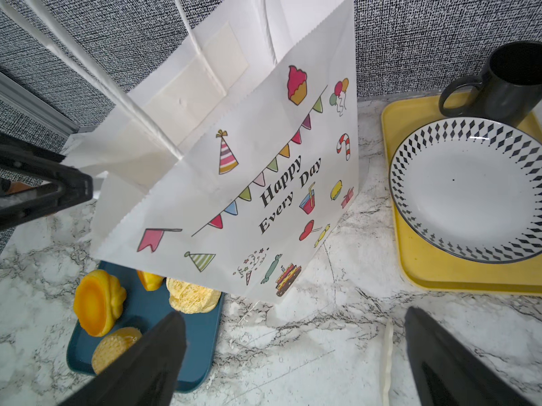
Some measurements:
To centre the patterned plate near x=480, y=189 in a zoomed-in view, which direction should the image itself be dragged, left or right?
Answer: left
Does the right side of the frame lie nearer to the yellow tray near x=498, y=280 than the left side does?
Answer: yes
